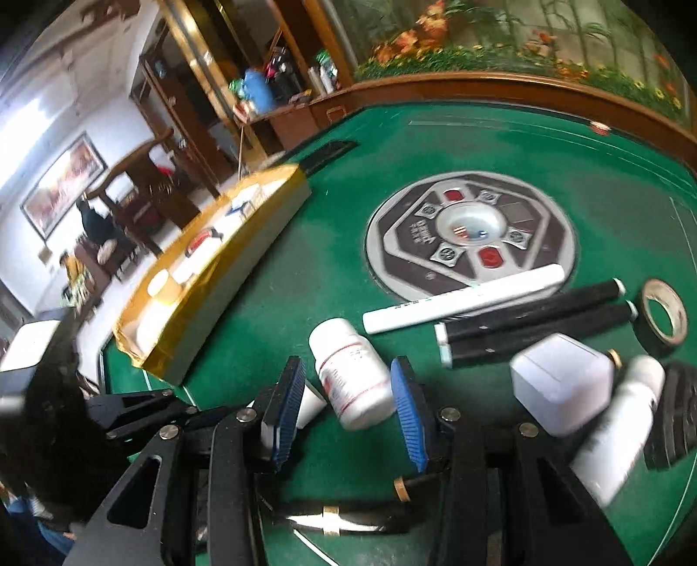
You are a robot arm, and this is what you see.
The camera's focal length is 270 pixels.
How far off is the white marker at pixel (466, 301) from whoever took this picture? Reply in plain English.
Close to 15.3 cm.
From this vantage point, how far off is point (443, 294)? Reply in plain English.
The camera is 16.4 cm from point (443, 294).
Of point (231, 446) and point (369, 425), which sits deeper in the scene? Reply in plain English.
Point (369, 425) is further.
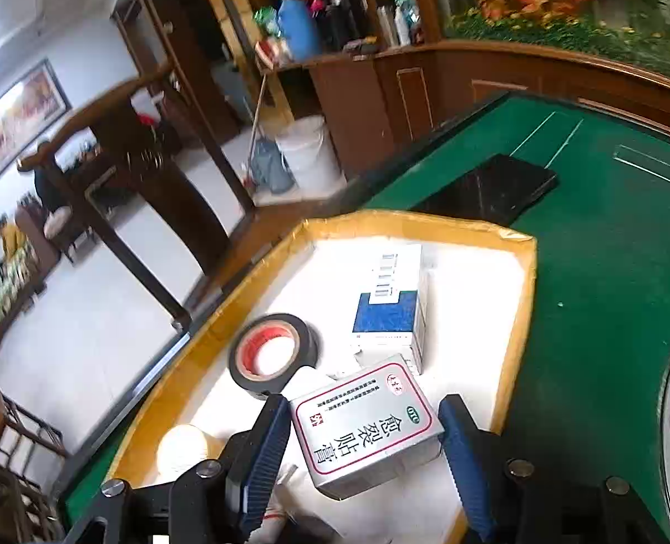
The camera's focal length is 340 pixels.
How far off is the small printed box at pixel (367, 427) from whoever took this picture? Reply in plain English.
Close to 10.1 cm.
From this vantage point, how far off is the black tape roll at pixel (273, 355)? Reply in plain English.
The camera is 21.8 cm from the black tape roll at pixel (273, 355).
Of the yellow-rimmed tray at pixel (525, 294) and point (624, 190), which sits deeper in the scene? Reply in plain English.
Point (624, 190) is further.
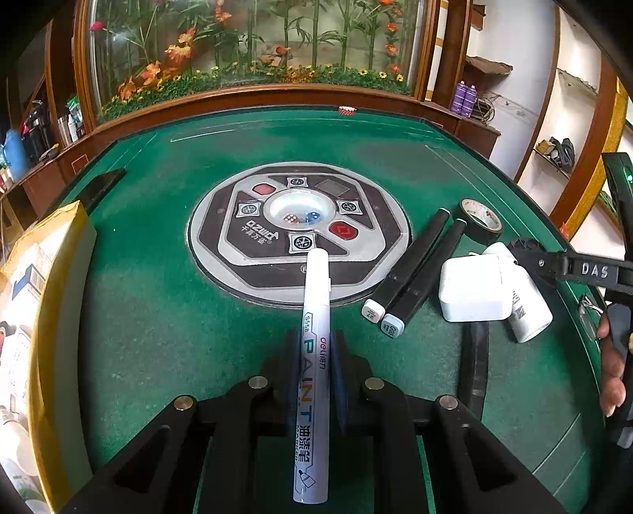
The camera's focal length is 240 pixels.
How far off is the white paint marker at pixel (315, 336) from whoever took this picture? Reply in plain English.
Close to 11.3 cm.
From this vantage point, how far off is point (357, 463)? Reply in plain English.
The camera is 8.9 cm from point (357, 463).
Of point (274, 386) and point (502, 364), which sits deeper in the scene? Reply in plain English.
Point (502, 364) is further.
